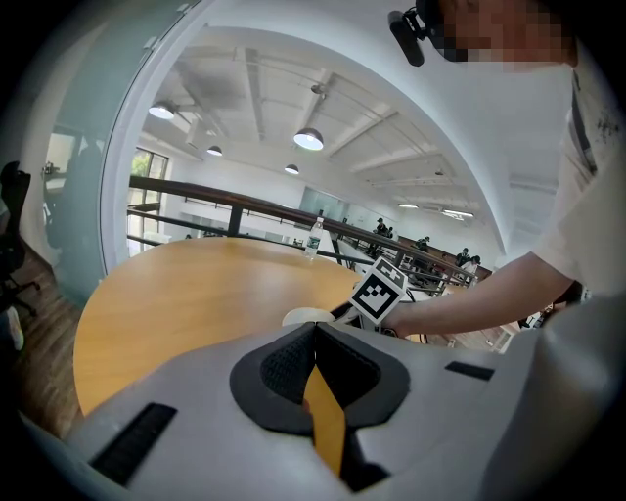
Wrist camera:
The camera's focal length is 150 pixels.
Distance of the point at (249, 150) from camera < 8 ft?
A: No B: Yes
A
Please tell me whether the point at (423, 175) or the point at (316, 279) is farther from the camera.
A: the point at (423, 175) B: the point at (316, 279)
A
Not the pixel distance, the real one: how far is the point at (249, 150) from the point at (219, 136)?
A: 4.9 ft B: 2.6 ft C: 1.4 ft D: 0.8 ft
A
From this vantage point, how far off is the point at (294, 172)?
A: 8.5 ft B: 17.3 ft C: 35.0 ft
B
What depth would a depth sensor at the camera report for the point at (214, 176)?
A: 47.1 ft B: 16.6 ft C: 28.0 ft
B
Based on this photo, what's the distance between the point at (316, 279) and the point at (302, 239)?
A: 22.9 ft B: 15.7 ft
B
How far back from the lens is the point at (219, 136)?
A: 9.8 ft B: 6.5 ft C: 4.2 ft D: 15.0 ft
D
